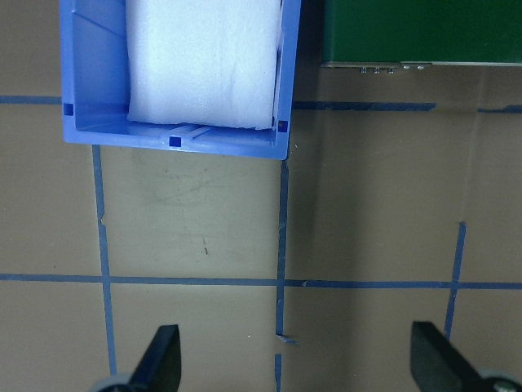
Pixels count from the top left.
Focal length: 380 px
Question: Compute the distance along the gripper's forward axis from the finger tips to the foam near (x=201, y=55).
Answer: 28.1 cm

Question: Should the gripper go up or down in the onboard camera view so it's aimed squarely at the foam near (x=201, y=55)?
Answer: up

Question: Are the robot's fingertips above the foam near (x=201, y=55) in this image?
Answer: no

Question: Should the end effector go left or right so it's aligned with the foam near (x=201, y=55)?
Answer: left

